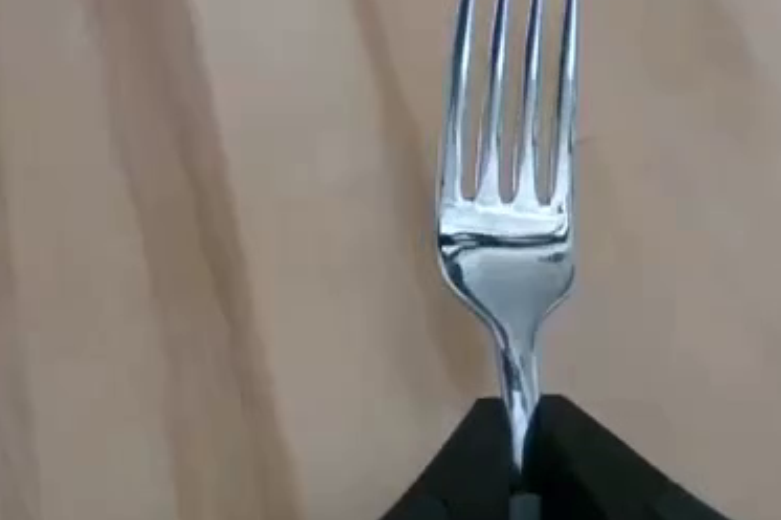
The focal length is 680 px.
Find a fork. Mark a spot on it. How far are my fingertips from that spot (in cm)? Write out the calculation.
Where the fingertips would meet: pixel (510, 423), depth ≈ 10.9 cm
Fork: pixel (505, 235), depth ≈ 12.5 cm
Ahead = object depth - fingertip depth = 12.5 - 10.9 = 1.6 cm
Right of the fingertips ≈ 0.1 cm
Down from the fingertips ≈ -3.2 cm
Straight-line distance = sqrt(ahead^2 + right^2 + down^2) = sqrt(1.6^2 + 0.1^2 + (-3.2)^2) = 3.6 cm
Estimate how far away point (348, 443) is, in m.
0.14
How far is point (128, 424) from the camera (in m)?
0.13
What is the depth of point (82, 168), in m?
0.15
